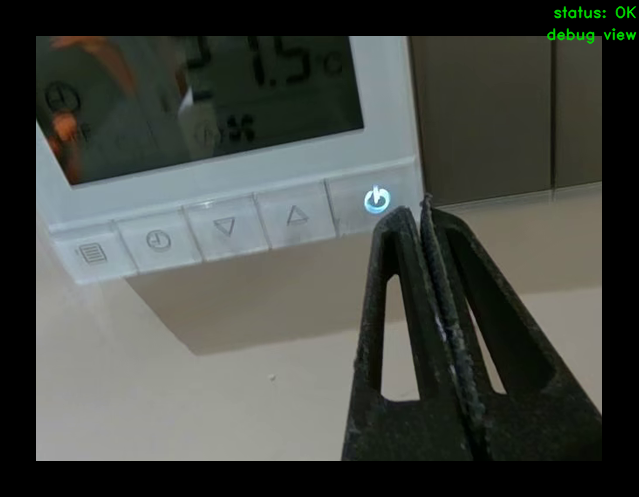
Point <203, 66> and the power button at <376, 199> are 42 millimetres apart.
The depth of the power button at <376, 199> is 116 millimetres.
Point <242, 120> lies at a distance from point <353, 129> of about 21 millimetres.
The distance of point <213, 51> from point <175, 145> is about 20 millimetres.
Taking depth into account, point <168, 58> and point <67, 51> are 17 millimetres apart.
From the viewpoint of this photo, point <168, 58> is 101 millimetres away.
